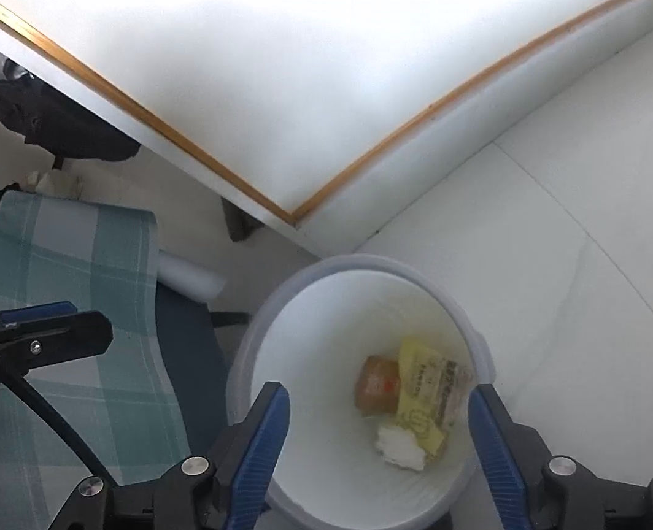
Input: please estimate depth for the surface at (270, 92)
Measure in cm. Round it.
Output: 30 cm.
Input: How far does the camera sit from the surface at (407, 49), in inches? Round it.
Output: 12 in.
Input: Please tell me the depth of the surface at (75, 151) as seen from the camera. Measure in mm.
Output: 386 mm.
